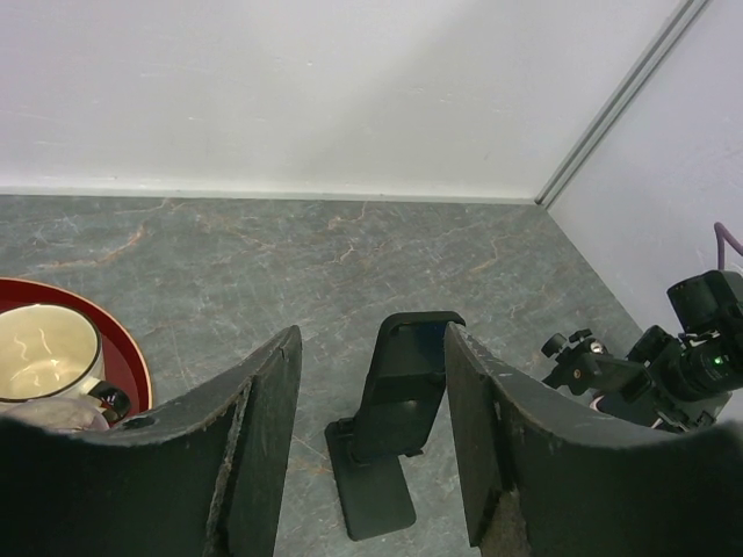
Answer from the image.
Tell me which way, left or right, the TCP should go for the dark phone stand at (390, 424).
right
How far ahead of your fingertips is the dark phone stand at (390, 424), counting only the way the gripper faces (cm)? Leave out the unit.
7.4
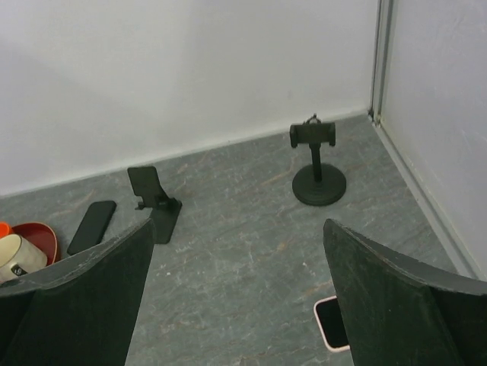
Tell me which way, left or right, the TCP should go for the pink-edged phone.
right
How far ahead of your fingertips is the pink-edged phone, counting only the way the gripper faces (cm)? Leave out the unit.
6.6
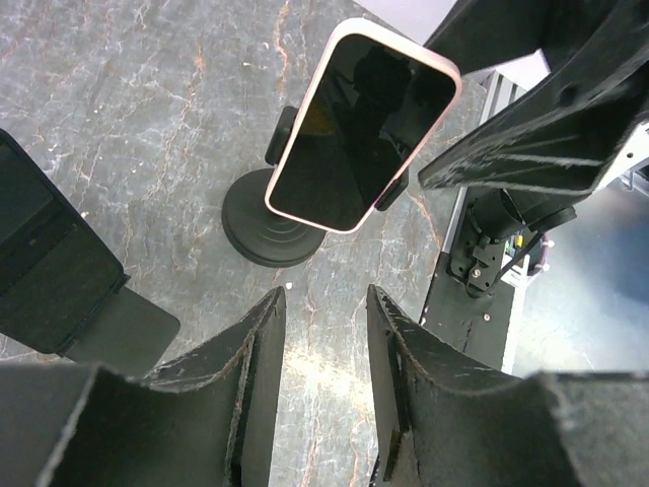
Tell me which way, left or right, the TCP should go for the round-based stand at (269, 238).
left
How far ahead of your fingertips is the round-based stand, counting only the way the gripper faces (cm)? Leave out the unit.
18.2
